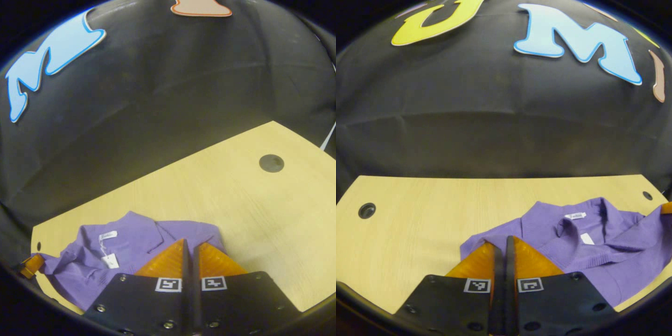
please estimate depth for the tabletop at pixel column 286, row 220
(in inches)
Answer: Approx. 6.5 inches.
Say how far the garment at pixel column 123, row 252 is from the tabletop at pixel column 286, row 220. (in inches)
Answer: Approx. 11.5 inches.
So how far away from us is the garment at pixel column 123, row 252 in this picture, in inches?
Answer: Approx. 9.3 inches.
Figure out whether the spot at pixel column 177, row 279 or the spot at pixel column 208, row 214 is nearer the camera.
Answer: The spot at pixel column 177, row 279.
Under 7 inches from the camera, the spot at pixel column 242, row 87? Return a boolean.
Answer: False
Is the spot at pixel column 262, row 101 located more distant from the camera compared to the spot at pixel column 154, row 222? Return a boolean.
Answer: True
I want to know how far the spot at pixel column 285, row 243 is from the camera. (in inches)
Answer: Approx. 5.5 inches.
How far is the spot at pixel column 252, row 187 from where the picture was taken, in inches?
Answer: Approx. 9.4 inches.
